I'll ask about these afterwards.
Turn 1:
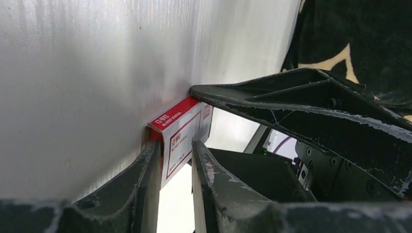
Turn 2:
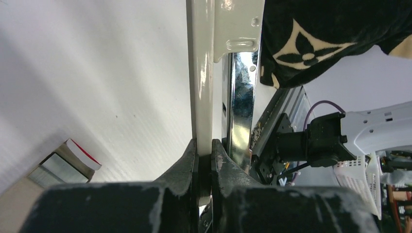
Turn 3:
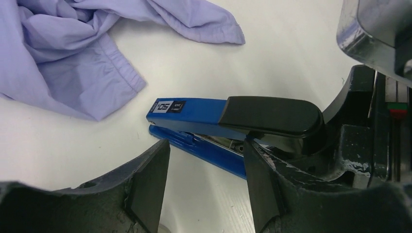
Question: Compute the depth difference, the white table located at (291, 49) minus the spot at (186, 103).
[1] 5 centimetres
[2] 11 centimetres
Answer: [2]

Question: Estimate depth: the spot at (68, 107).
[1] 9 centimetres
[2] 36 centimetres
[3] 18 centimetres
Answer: [3]

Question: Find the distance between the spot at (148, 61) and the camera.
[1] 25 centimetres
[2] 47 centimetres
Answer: [1]

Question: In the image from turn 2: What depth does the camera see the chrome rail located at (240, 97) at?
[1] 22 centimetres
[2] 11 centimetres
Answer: [2]

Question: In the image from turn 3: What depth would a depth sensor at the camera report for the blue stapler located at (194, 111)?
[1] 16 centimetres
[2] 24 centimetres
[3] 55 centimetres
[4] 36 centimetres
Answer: [1]

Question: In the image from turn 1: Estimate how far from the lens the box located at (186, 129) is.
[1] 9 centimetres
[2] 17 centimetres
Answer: [2]

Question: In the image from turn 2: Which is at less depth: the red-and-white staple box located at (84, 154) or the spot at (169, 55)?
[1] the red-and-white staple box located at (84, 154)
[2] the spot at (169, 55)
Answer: [1]

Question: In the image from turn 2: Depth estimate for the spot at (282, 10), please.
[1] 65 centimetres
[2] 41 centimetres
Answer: [2]

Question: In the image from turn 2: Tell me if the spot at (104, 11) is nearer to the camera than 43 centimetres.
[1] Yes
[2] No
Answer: [1]

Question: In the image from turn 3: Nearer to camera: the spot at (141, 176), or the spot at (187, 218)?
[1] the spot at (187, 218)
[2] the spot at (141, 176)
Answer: [2]

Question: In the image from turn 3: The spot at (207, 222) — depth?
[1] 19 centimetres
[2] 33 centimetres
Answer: [1]

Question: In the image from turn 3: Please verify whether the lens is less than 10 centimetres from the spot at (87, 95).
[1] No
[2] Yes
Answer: [1]

